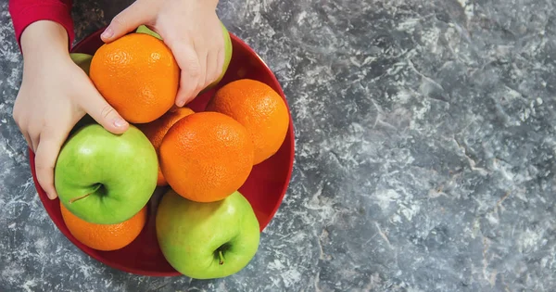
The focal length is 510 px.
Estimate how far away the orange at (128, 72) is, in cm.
53.5
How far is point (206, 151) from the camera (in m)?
0.56
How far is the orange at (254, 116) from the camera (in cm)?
62.8
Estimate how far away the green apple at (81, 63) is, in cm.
64.2
